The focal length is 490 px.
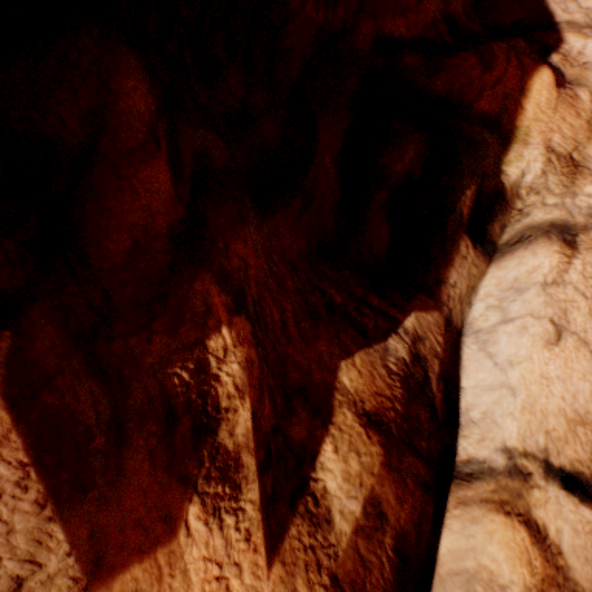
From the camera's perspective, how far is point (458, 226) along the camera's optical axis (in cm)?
489

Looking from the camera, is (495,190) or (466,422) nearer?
(466,422)

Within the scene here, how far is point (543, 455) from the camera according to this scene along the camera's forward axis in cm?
425

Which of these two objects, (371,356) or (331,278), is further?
(331,278)

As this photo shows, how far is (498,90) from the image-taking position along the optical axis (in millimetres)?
5696

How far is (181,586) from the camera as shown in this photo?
9.33ft

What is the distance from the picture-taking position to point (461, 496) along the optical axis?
4154 mm

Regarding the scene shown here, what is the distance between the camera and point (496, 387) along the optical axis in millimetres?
4584

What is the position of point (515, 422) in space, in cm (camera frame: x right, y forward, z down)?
(172, 433, 100)

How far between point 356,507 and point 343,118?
337 centimetres

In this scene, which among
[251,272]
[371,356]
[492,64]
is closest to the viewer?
[251,272]

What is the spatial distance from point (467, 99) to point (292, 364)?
12.0 feet

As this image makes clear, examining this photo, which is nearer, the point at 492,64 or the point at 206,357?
the point at 206,357

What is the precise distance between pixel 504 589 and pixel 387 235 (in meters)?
2.80

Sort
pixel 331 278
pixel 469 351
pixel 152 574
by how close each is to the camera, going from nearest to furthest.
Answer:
pixel 152 574 < pixel 331 278 < pixel 469 351

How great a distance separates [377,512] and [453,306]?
7.17 feet

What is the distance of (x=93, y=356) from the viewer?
107 inches

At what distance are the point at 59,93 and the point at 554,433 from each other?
4.54 m

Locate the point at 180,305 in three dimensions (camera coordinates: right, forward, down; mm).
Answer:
(-748, 3076, 53)

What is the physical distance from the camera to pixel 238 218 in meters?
3.57

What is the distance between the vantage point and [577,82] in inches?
237

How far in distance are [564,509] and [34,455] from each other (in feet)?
12.6

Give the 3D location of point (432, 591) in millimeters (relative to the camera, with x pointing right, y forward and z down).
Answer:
(939, 3873, 2108)
